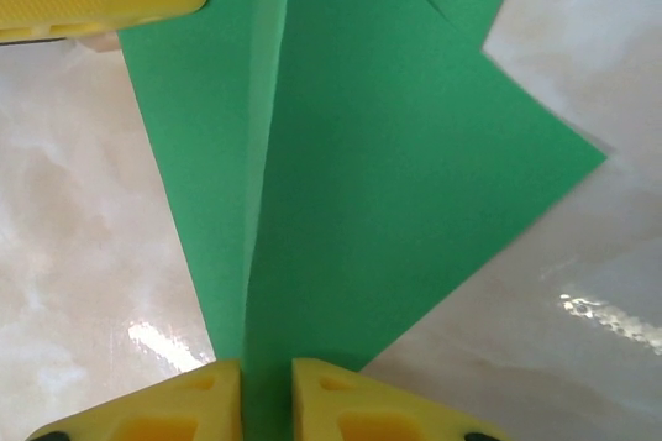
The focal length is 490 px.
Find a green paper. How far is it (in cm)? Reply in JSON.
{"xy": [350, 158], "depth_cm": 8.9}
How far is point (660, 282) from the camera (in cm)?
7.6
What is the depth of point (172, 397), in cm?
7.3
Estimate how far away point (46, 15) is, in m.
0.087
